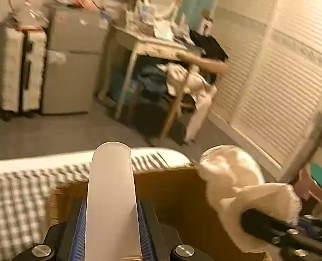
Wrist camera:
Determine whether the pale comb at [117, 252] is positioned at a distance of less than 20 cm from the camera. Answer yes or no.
yes
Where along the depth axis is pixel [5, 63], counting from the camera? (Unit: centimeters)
approx. 120.2 cm
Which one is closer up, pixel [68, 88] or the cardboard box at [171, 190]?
the cardboard box at [171, 190]
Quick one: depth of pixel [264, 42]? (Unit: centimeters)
approx. 197.3 cm
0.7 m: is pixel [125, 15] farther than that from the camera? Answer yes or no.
yes
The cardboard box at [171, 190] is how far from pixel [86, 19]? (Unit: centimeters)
approx. 138.6 cm
